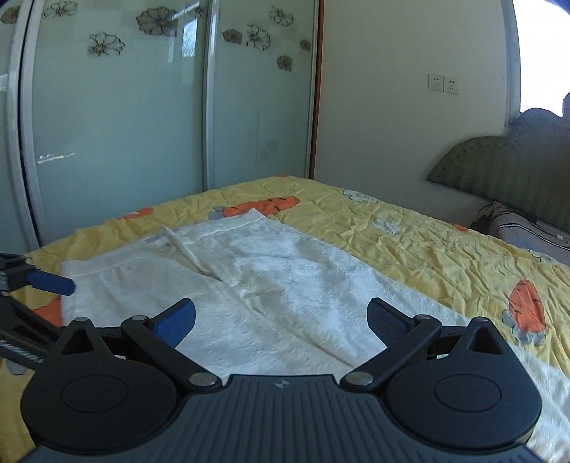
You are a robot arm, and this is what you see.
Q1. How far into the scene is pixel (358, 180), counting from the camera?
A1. 1509 mm.

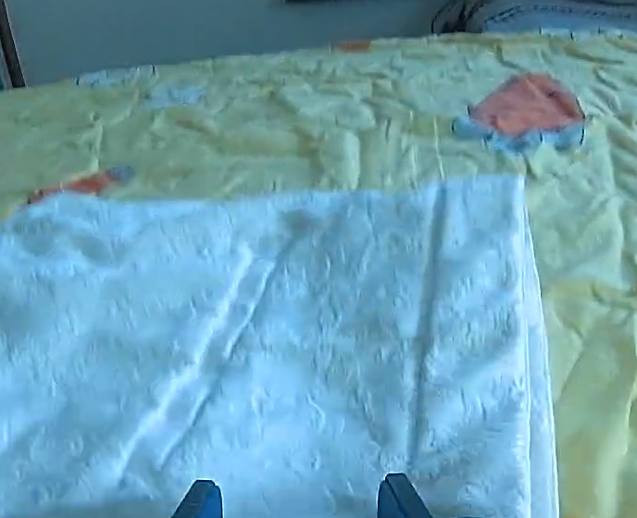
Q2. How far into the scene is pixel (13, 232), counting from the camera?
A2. 314 mm.

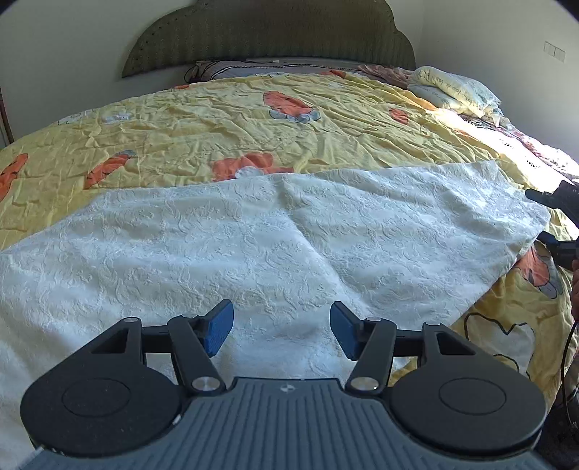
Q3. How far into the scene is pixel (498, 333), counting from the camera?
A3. 154 mm.

